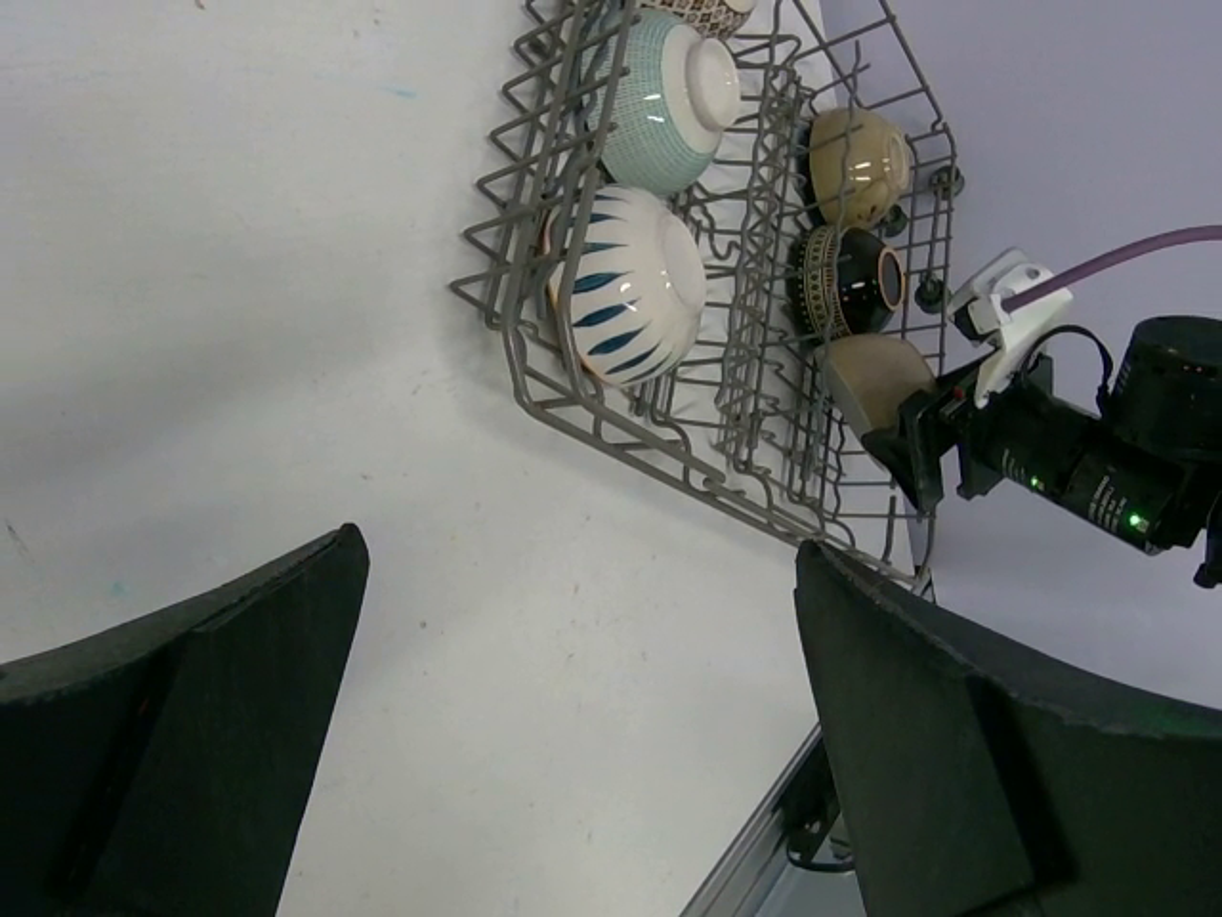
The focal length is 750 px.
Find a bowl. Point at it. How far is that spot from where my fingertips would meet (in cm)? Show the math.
Where the fingertips would meet: at (578, 552), depth ≈ 14.9 cm
Bowl: at (638, 285), depth ≈ 37.1 cm
Ahead = object depth - fingertip depth = 37.1 - 14.9 = 22.2 cm
Right of the fingertips ≈ 2.1 cm
Down from the fingertips ≈ -10.6 cm
Total distance = sqrt(ahead^2 + right^2 + down^2) = sqrt(22.2^2 + 2.1^2 + (-10.6)^2) = 24.7 cm
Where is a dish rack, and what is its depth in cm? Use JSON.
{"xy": [739, 428], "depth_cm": 56.0}
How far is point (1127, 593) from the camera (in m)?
0.751
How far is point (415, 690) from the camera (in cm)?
34.8
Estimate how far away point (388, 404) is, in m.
0.340
